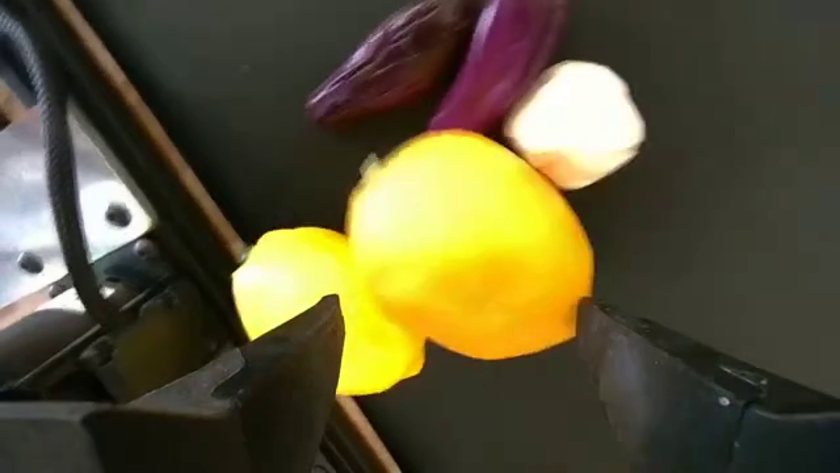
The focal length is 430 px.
(1) With fingers that open to 6 in, is the lemon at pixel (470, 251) narrow enough for the gripper to close around it?
Solution: yes
(2) Relative to where the eggplant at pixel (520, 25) is in the frame, is the lemon up or down?
Solution: down
